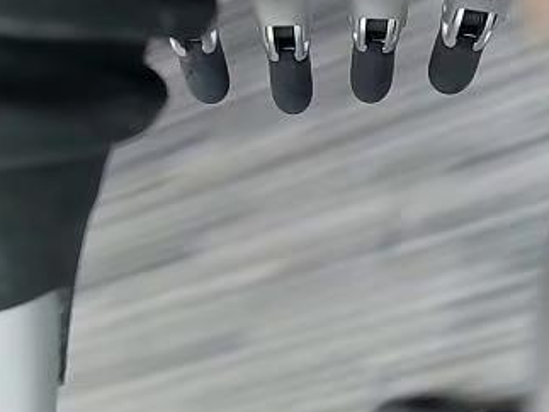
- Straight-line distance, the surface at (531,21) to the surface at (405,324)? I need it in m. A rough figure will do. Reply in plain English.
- Straight-line distance, the surface at (531,21) to the surface at (405,324): 0.35 m.
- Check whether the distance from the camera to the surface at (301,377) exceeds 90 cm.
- nope
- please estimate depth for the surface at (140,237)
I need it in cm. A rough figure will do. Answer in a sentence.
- The depth of the surface at (140,237) is 70 cm.
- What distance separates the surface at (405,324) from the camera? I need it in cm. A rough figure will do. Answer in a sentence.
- Relative to the camera, the surface at (405,324) sits at a depth of 61 cm.
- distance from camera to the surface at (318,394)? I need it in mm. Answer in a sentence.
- From the viewpoint of this photo, the surface at (318,394) is 637 mm away.
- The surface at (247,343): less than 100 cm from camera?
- yep
